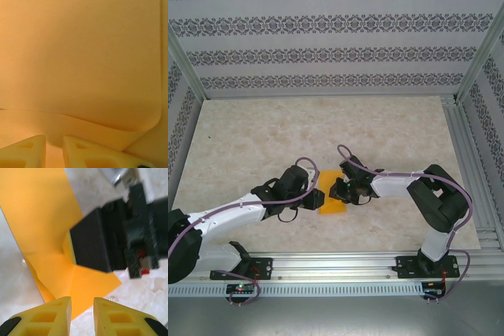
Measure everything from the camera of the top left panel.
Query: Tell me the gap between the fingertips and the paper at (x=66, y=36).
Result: Distance is 5.2 cm.
